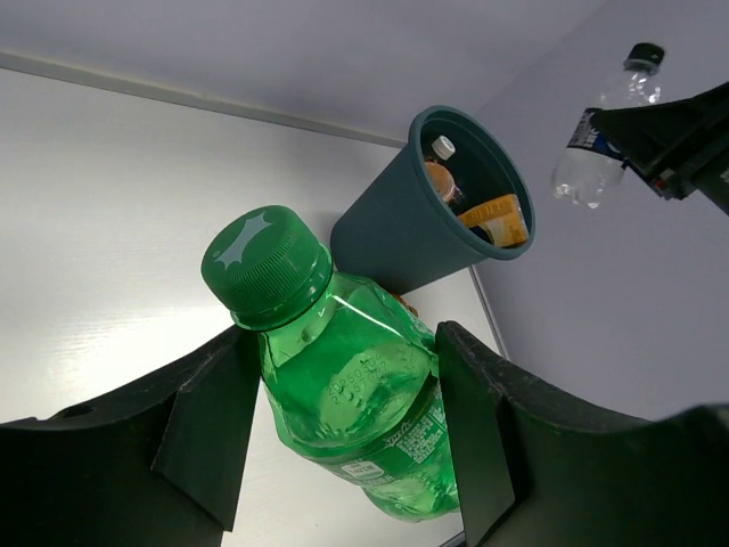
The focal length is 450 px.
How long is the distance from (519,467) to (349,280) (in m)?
0.086

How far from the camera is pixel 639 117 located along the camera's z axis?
381 millimetres

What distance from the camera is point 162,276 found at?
534 mm

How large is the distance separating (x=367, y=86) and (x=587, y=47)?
399 mm

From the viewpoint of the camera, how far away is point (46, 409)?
417 millimetres

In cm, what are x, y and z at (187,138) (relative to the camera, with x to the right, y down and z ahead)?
(-25.9, -20.3, 63.6)

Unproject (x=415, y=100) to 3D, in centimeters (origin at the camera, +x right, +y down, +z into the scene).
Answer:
(9.3, -35.1, 87.2)

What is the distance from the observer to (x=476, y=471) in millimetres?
98

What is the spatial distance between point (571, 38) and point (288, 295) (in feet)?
2.998

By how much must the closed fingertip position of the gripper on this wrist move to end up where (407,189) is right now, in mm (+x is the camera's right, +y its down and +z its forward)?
(54, -127, 399)

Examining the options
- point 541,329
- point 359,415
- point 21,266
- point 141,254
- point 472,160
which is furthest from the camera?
point 541,329

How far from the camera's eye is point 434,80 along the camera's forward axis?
832mm

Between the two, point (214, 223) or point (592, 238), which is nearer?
point (214, 223)

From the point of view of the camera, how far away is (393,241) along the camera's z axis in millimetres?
600

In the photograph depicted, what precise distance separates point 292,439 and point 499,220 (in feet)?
1.628

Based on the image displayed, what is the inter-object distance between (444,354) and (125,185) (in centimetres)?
55.0

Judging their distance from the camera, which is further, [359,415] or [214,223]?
[214,223]

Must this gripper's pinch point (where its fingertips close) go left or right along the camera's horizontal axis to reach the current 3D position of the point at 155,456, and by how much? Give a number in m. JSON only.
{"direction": "left", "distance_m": 0.030}

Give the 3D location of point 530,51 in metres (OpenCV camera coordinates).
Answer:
(0.307, -0.431, 0.834)

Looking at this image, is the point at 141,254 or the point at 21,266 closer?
the point at 21,266

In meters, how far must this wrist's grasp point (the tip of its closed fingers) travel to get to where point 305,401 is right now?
0.031

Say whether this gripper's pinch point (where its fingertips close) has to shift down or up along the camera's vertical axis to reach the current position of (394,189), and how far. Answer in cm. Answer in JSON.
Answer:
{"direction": "up", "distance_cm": 13.2}

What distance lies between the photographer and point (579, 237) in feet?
2.656

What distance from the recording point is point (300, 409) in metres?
0.130

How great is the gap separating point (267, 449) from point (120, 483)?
500 mm

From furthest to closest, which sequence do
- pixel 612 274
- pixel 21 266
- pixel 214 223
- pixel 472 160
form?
pixel 612 274 > pixel 472 160 > pixel 214 223 > pixel 21 266

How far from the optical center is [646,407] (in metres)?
0.734
